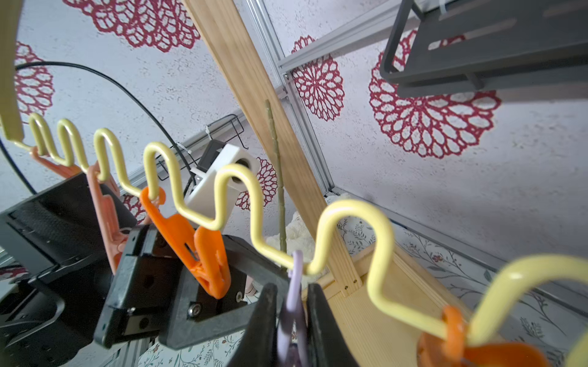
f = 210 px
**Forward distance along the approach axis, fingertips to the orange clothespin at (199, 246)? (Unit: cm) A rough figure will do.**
4 cm.

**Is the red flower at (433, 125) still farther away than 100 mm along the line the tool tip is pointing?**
Yes.

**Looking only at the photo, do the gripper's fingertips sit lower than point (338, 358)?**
No.

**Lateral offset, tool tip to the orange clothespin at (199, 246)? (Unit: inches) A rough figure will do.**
Left 2 in.

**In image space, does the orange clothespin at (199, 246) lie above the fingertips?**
Yes.

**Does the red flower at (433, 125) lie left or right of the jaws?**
Right.

